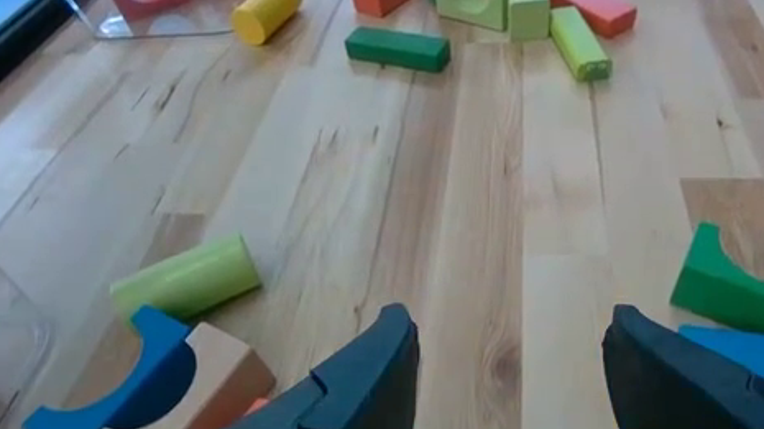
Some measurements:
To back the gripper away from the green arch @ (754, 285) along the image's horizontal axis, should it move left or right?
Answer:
Left
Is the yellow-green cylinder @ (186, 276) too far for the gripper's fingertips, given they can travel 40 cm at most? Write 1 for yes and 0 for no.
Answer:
0
